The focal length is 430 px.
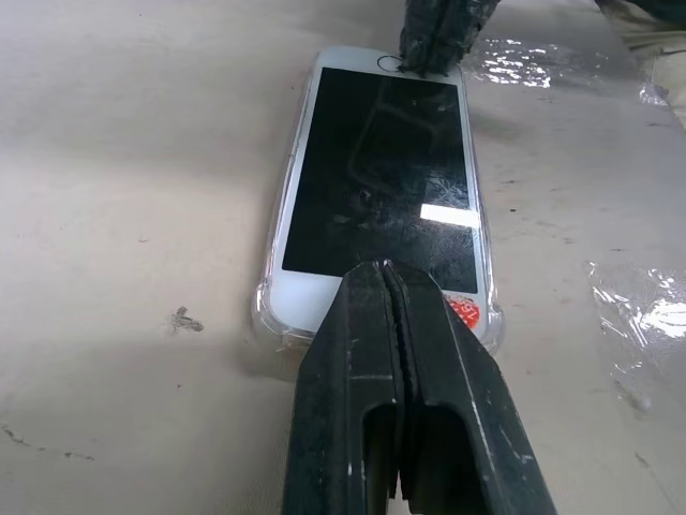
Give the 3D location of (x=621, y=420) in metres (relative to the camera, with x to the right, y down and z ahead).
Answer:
(0.063, 0.036, 0.094)

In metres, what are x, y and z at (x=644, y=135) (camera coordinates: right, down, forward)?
(0.117, -0.048, 0.162)

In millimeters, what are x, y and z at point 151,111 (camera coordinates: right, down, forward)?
(-65, -51, 143)

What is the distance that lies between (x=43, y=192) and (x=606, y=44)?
0.822ft

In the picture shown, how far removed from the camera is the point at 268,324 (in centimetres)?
9.7

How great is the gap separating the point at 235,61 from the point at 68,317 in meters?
0.115

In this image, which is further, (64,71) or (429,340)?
(64,71)

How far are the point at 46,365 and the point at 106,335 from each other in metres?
0.013

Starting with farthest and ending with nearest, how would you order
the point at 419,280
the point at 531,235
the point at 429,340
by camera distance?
the point at 531,235
the point at 419,280
the point at 429,340

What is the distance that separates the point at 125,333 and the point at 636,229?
0.147m

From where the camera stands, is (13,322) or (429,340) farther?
(13,322)

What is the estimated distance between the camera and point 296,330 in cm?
9.5

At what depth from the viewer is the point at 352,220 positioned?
11.5 centimetres

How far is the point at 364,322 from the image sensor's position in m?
0.071

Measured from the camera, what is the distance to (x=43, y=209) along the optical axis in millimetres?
115

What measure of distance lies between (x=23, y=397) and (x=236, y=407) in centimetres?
4.4

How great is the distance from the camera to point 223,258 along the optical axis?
11.1cm

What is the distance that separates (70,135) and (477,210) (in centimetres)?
12.8

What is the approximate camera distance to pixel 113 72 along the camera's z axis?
0.153 meters

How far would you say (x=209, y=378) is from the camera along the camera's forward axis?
3.60 inches

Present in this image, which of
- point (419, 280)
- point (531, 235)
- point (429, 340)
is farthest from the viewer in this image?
point (531, 235)

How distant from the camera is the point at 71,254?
0.107 m

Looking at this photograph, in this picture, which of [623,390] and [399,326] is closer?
[399,326]
